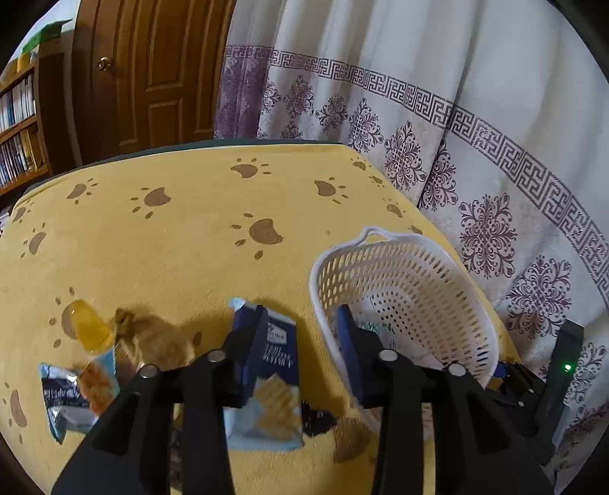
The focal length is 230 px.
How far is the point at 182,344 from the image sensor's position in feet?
0.431

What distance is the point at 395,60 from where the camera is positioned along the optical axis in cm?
32.1

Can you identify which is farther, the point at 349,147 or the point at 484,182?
the point at 349,147

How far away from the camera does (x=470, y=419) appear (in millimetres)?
41

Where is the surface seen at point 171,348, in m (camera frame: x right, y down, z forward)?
(-0.083, 0.061, 0.122)

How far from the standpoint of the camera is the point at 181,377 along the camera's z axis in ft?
0.212

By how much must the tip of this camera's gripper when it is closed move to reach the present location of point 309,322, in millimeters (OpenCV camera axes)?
(7, 32, 85)

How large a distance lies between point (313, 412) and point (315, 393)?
28mm

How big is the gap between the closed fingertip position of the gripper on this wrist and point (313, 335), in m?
0.089

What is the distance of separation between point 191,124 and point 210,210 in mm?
988

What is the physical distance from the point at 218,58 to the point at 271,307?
1135mm

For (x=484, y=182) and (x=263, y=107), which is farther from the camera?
(x=263, y=107)

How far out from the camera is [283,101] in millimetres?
575

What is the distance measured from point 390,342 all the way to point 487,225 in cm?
24.6

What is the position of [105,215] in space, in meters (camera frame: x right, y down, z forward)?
(-0.269, -0.049, 0.232)

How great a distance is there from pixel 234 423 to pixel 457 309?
0.226m

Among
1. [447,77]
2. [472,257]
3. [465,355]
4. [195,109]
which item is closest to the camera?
[465,355]

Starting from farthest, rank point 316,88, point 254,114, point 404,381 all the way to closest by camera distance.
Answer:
point 254,114
point 316,88
point 404,381

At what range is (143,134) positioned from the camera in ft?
2.811

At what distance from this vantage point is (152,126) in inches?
33.53

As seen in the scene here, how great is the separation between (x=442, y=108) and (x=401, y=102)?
4.90 inches

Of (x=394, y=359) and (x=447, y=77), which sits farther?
(x=447, y=77)

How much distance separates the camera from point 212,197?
0.297m

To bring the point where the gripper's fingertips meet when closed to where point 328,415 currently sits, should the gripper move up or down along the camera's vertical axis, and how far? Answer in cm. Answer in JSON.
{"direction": "down", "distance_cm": 9.0}

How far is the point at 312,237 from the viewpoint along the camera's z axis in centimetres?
29.0

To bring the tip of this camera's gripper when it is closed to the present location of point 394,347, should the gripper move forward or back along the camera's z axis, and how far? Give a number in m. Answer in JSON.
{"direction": "forward", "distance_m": 0.041}

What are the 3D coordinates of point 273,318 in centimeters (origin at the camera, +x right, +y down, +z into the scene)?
(-2.5, 5.6, 19.0)
